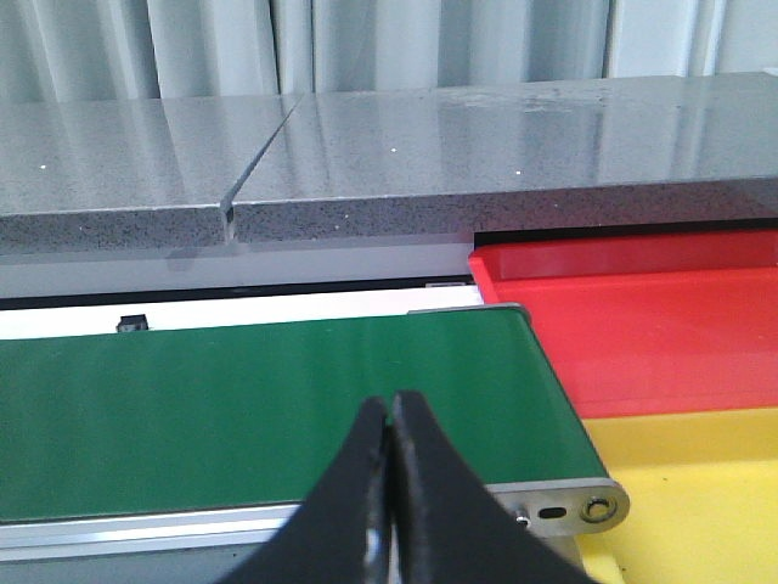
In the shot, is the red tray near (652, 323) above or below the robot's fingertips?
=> Above.
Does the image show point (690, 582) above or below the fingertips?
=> Below.
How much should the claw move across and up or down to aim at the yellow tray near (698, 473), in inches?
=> Right 6.6 inches, then down 5.7 inches.
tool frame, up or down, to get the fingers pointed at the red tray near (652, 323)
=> Down.
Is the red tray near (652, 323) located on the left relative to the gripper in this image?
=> No.
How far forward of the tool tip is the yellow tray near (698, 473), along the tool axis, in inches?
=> 6.7 inches.
